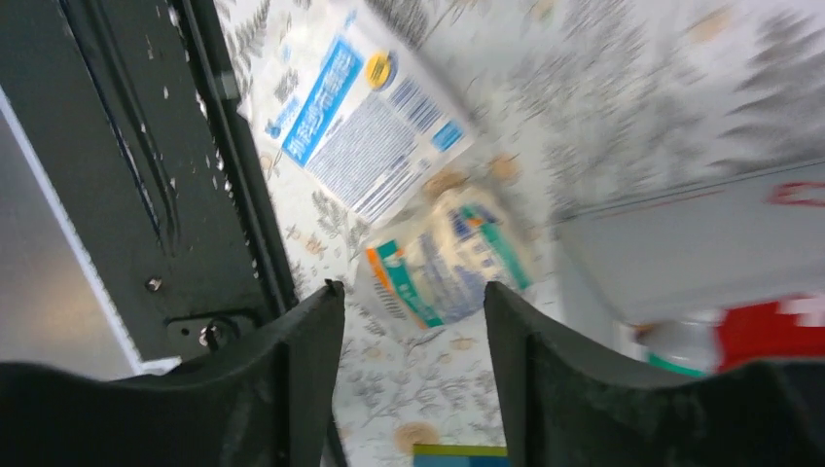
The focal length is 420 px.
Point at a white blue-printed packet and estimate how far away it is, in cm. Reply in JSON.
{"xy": [350, 107], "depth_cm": 23.1}
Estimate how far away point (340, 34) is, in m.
0.214
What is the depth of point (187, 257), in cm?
29.5
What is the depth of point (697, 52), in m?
0.231
